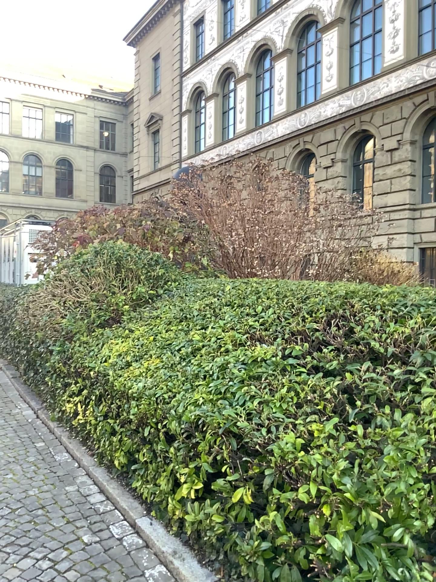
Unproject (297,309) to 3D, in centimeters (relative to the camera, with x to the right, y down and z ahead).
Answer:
(63, 19, 375)

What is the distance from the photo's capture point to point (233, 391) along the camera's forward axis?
2.91 m

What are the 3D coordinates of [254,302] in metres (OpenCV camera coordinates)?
(0.33, 0.16, 4.23)

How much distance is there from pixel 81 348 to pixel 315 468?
11.1 feet

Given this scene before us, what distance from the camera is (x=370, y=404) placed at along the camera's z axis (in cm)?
233

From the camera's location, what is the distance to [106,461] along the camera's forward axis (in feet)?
12.9

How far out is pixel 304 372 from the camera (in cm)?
286

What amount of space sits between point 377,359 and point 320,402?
405 millimetres

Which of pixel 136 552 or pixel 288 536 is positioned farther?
pixel 136 552

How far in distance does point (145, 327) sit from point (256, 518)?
8.35ft

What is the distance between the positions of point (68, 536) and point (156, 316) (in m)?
2.29

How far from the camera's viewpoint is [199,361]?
351cm

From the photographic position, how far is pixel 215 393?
3.01 metres

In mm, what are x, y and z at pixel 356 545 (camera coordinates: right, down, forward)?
(564, 1054, 1949)

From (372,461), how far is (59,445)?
3.39 meters

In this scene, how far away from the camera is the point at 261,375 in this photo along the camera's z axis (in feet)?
9.75

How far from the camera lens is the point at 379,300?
3.31 meters

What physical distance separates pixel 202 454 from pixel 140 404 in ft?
2.81

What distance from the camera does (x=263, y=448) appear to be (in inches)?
96.8

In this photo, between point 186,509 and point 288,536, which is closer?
point 288,536
